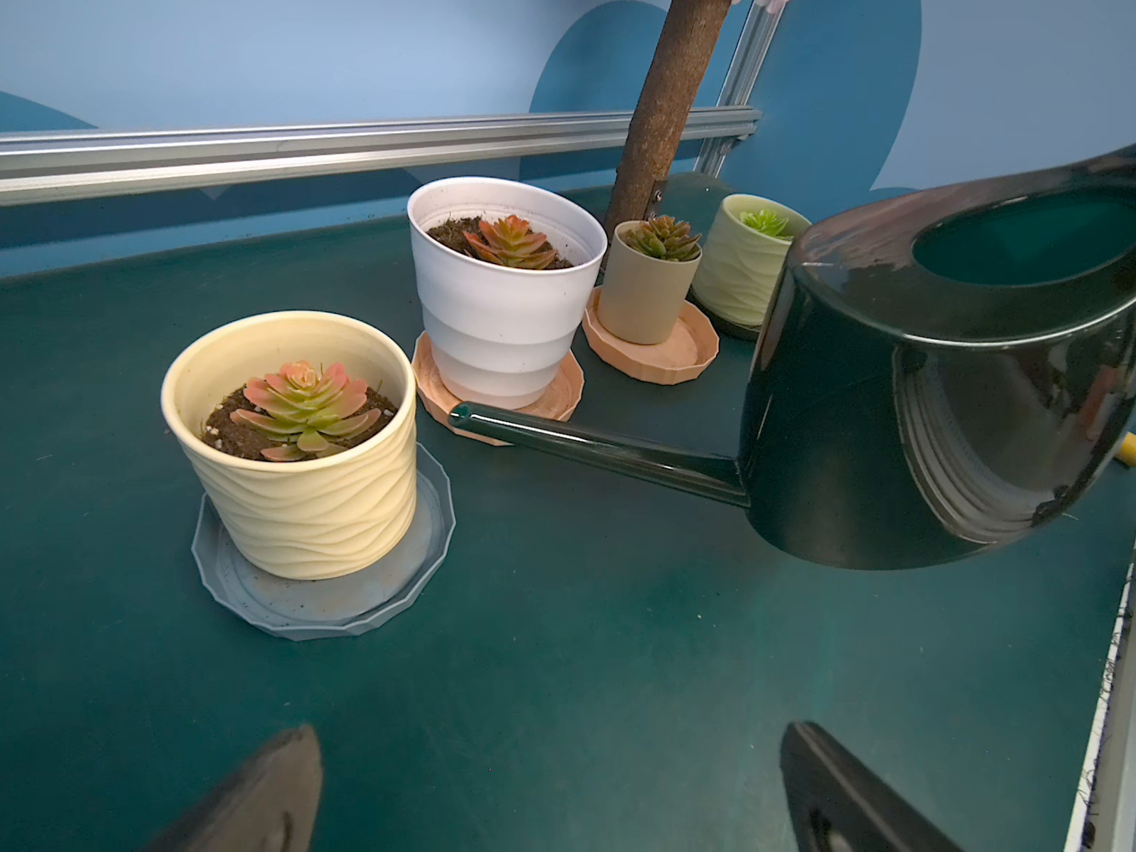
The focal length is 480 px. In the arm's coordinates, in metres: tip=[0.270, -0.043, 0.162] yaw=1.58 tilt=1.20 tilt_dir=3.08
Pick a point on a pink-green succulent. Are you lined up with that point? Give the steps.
Pink-green succulent: at (306, 405)
Where the gripper would land if it went straight down: (491, 822)
Offset right in the picture ≈ -0.107 m
Offset up in the picture ≈ 0.144 m
Picture right, in the arm's axes = (cos(yaw), sin(yaw)) = (cos(1.58), sin(1.58)) = (-0.009, 1.000)
Picture up, in the arm's axes = (-sin(yaw), cos(yaw)) = (-1.000, -0.009)
Move = offset right * picture right + offset up * picture up = -0.107 * (-0.009, 1.000) + 0.144 * (-1.000, -0.009) = (-0.143, -0.108) m
Target = tip + move = (0.270, -0.043) + (-0.143, -0.108) = (0.127, -0.151) m
Distance to move = sqrt((-0.143)^2 + (-0.108)^2) = 0.179 m
Lined up (within 0.02 m)? 0.179 >= 0.02, so no
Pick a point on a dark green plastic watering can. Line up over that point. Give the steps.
Dark green plastic watering can: at (951, 382)
Where the gripper would land if it went straight down: (491, 822)
Offset right in the picture ≈ 0.128 m
Offset up in the picture ≈ 0.093 m
Picture right, in the arm's axes = (cos(yaw), sin(yaw)) = (cos(1.58), sin(1.58)) = (-0.009, 1.000)
Picture up, in the arm's axes = (-sin(yaw), cos(yaw)) = (-1.000, -0.009)
Move = offset right * picture right + offset up * picture up = 0.128 * (-0.009, 1.000) + 0.093 * (-1.000, -0.009) = (-0.094, 0.127) m
Target = tip + move = (0.270, -0.043) + (-0.094, 0.127) = (0.176, 0.084) m
Distance to move = sqrt((-0.094)^2 + 0.127^2) = 0.158 m
Lined up already (within 0.02 m)? 0.158 >= 0.02, so no
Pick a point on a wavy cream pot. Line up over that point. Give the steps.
Wavy cream pot: at (312, 509)
Where the gripper would land if it went straight down: (491, 822)
Offset right in the picture ≈ -0.093 m
Offset up in the picture ≈ 0.099 m
Picture right, in the arm's axes = (cos(yaw), sin(yaw)) = (cos(1.58), sin(1.58)) = (-0.009, 1.000)
Picture up, in the arm's axes = (-sin(yaw), cos(yaw)) = (-1.000, -0.009)
Move = offset right * picture right + offset up * picture up = -0.093 * (-0.009, 1.000) + 0.099 * (-1.000, -0.009) = (-0.098, -0.094) m
Target = tip + move = (0.270, -0.043) + (-0.098, -0.094) = (0.172, -0.137) m
Distance to move = sqrt((-0.098)^2 + (-0.094)^2) = 0.136 m
Lined up already (within 0.02 m)? 0.136 >= 0.02, so no
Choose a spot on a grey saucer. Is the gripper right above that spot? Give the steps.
Grey saucer: at (322, 616)
Where the gripper would land if it went straight down: (491, 822)
Offset right in the picture ≈ -0.094 m
Offset up in the picture ≈ 0.080 m
Picture right, in the arm's axes = (cos(yaw), sin(yaw)) = (cos(1.58), sin(1.58)) = (-0.009, 1.000)
Picture up, in the arm's axes = (-sin(yaw), cos(yaw)) = (-1.000, -0.009)
Move = offset right * picture right + offset up * picture up = -0.094 * (-0.009, 1.000) + 0.080 * (-1.000, -0.009) = (-0.079, -0.095) m
Target = tip + move = (0.270, -0.043) + (-0.079, -0.095) = (0.191, -0.138) m
Distance to move = sqrt((-0.079)^2 + (-0.095)^2) = 0.124 m
Lined up (within 0.02 m)? 0.124 >= 0.02, so no
